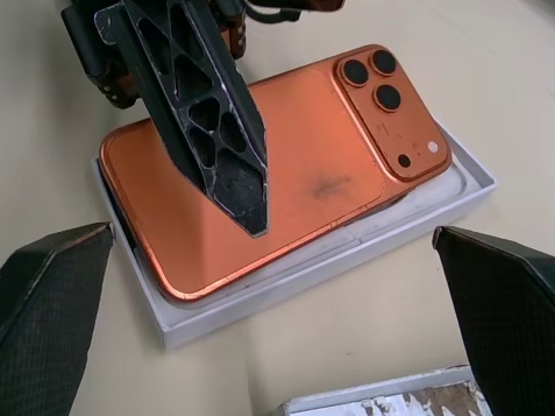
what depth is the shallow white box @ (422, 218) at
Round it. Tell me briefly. Somewhere near 9in.
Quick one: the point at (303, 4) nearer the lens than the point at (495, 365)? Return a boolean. false
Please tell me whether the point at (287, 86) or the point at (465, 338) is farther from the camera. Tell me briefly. The point at (287, 86), by depth.
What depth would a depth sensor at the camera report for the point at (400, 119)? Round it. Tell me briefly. 10in or so.
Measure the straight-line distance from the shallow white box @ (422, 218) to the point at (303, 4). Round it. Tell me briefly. Approximately 5in.
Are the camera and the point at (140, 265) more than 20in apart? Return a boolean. false
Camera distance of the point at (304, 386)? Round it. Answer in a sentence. It's roughly 7in from the lens.
